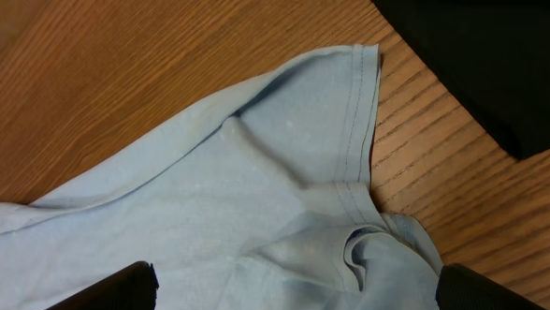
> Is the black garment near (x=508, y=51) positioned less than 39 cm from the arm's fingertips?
yep
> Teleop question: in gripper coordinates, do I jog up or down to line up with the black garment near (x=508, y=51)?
up
